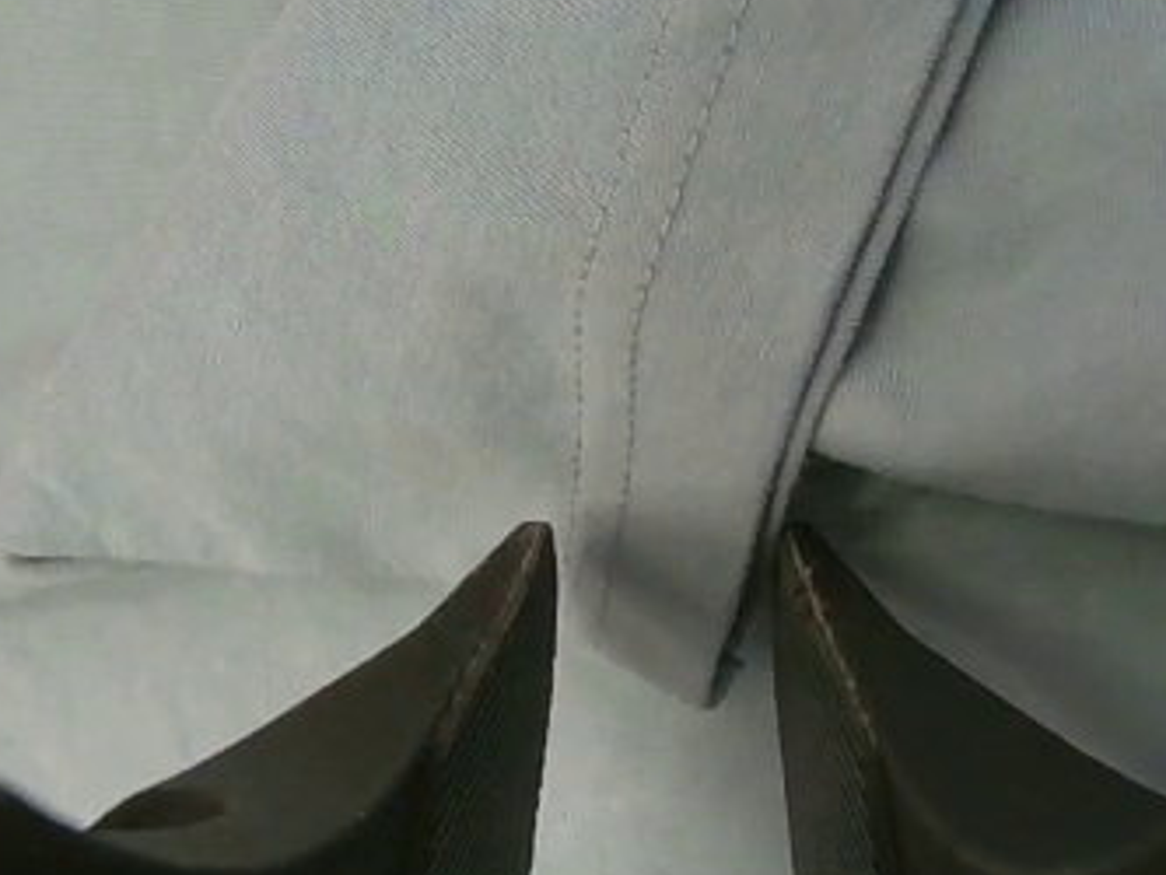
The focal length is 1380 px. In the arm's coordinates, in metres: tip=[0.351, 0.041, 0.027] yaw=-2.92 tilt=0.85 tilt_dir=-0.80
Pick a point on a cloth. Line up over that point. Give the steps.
Cloth: pixel (1073, 64)
Spot straight below the gripper: (660, 556)
Offset right in the picture ≈ 0.042 m
Offset up in the picture ≈ 0.051 m
Picture right, in the arm's axes = (cos(yaw), sin(yaw)) = (cos(-2.92), sin(-2.92)) = (-0.976, -0.220)
Picture up, in the arm's axes = (-sin(yaw), cos(yaw)) = (0.220, -0.976)
Move = offset right × picture right + offset up × picture up = 0.042 × (-0.976, -0.220) + 0.051 × (0.220, -0.976) = (-0.030, -0.059) m
Target = tip + move = (0.351, 0.041) + (-0.030, -0.059) = (0.321, -0.018) m
Distance to move = √((-0.030)² + (-0.059)²) = 0.066 m
Lined up to begin with (within 0.02 m)? 0.066 ≥ 0.02, so no
